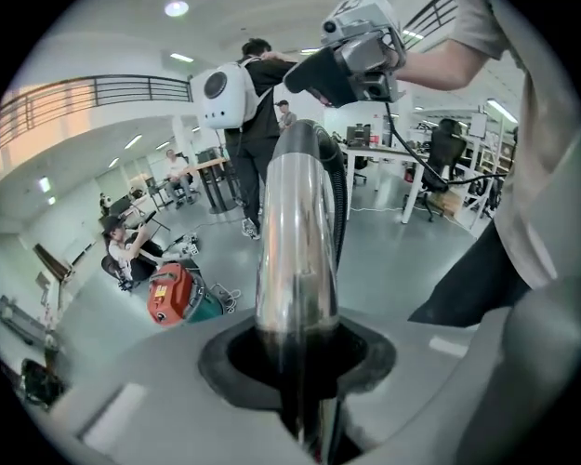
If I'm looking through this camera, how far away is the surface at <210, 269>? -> 112.4cm
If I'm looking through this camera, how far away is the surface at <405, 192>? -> 203.9cm
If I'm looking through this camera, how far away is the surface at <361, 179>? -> 269.8cm
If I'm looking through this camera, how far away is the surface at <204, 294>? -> 56.9cm
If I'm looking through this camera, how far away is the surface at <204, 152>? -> 329.5cm
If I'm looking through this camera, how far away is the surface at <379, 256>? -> 103.6cm
